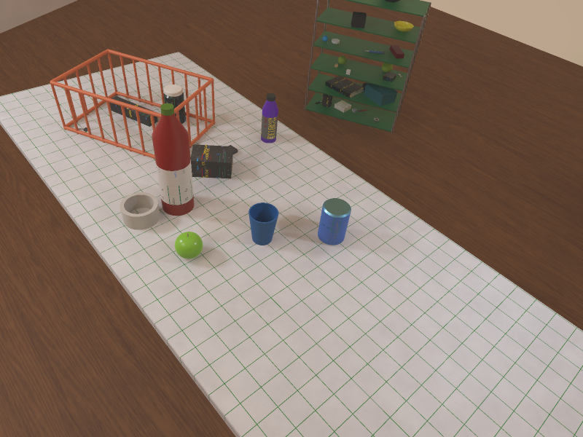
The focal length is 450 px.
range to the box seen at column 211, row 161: 1.32 m
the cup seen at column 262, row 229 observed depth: 1.13 m
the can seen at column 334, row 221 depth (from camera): 1.14 m
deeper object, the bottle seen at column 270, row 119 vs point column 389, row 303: The bottle seen at column 270, row 119
